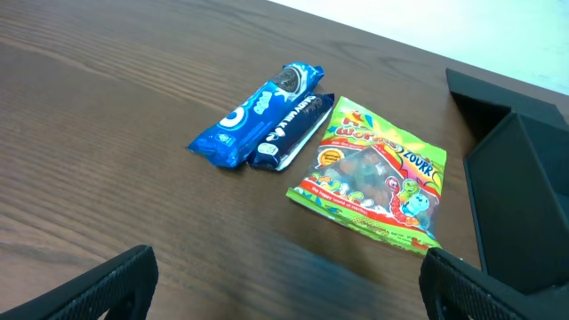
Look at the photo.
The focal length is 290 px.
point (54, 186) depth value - 0.229 metres
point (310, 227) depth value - 0.251 metres
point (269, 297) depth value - 0.207 metres
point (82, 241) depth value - 0.206 metres
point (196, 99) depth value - 0.329 metres
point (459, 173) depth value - 0.334 metres
